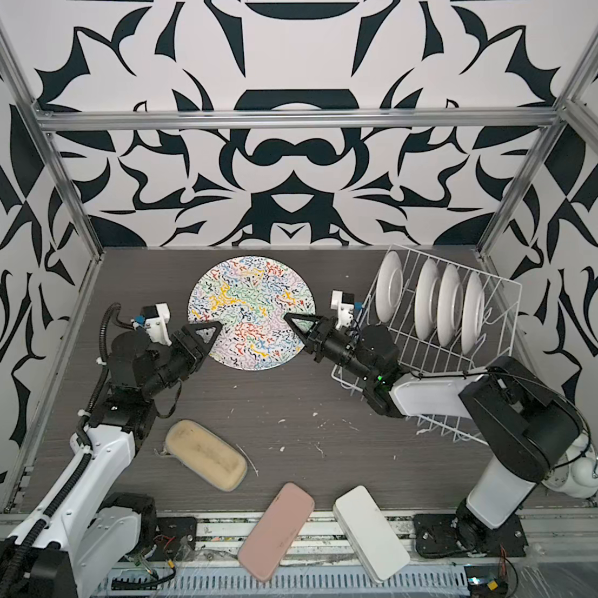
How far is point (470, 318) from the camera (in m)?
0.922
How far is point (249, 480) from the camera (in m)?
0.818
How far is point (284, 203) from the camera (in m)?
1.184
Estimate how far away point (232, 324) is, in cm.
81.5
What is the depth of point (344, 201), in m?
1.175
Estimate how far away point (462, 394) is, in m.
0.515
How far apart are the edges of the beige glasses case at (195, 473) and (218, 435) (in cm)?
8.2
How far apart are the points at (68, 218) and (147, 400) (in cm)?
74.7
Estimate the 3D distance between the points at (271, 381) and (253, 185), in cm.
53.1
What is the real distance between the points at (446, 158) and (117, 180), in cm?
87.4
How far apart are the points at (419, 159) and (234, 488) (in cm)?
89.8
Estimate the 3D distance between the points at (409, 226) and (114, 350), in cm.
94.5
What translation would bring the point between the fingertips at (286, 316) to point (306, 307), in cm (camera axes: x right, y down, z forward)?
4.0, -1.8, 1.0
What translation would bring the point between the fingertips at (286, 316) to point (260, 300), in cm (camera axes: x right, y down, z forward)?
-5.4, -3.2, 1.3
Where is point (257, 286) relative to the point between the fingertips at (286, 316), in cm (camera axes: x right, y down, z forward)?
-6.2, -6.1, 2.6
